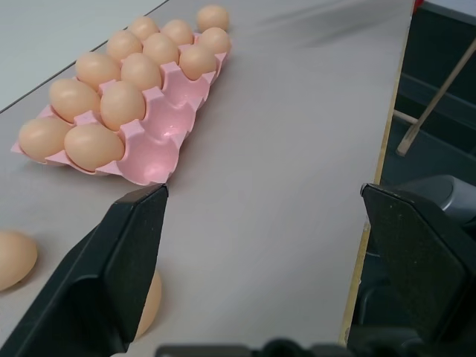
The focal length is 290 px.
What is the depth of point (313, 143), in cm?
28.2
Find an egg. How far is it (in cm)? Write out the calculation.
Location: (91, 145)
Edge pixels: (68, 156), (116, 135)
Apparent size = √((116 − 68)² + (156 − 135)²) = 52 px
Real size ≈ 3.9 cm
Depth = focal length × real size ÷ apparent size = 290 × 3.9 ÷ 52 = 21.8 cm
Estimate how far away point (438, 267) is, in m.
0.07
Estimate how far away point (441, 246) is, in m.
0.07
